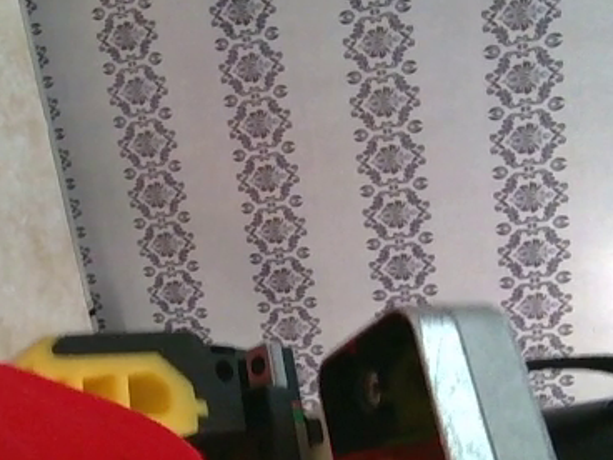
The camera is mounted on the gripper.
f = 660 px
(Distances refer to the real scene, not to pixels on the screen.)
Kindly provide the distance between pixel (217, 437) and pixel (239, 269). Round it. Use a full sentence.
The straight-line distance between pixel (217, 437) and pixel (239, 269) is 60 cm.

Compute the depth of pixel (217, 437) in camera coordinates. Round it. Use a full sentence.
The scene depth at pixel (217, 437) is 18 cm.

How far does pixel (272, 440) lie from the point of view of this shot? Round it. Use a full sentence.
Pixel (272, 440) lies at roughly 16 cm from the camera.

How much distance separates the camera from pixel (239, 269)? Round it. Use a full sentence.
The z-distance from the camera to pixel (239, 269) is 77 cm.

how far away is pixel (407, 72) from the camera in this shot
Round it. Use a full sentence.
Seen from the camera, pixel (407, 72) lies at a depth of 71 cm.

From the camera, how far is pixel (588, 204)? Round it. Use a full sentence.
Along the camera's viewing axis, pixel (588, 204) is 72 cm out.

